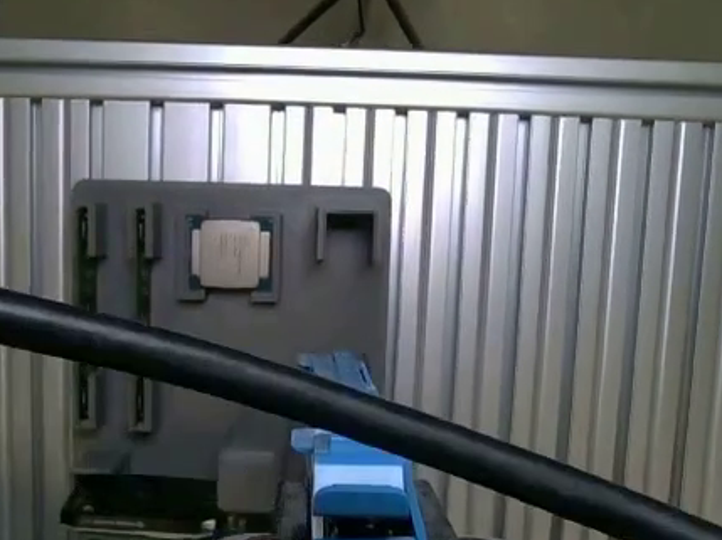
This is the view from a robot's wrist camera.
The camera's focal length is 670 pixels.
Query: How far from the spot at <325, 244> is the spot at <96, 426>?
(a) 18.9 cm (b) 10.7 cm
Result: (a) 18.9 cm
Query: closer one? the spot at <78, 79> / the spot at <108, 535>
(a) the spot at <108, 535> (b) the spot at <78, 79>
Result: (a) the spot at <108, 535>
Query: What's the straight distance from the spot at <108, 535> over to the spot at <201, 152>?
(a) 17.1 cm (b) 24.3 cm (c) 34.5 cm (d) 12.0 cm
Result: (b) 24.3 cm
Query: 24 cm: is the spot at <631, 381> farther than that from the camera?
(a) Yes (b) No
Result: (a) Yes
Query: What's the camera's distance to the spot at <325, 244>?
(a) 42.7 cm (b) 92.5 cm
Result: (a) 42.7 cm
